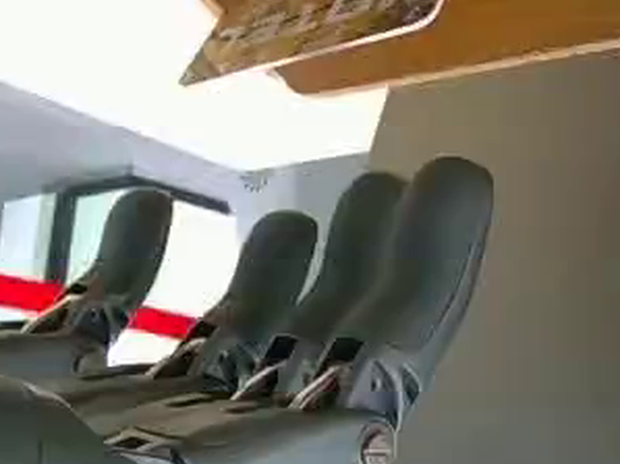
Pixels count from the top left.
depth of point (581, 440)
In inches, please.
7.8 inches

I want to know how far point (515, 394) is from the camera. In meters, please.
0.212 meters

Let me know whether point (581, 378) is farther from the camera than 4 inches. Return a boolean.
true

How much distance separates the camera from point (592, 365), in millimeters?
205 millimeters

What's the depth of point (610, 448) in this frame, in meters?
0.194 meters

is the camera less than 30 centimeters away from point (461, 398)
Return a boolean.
true

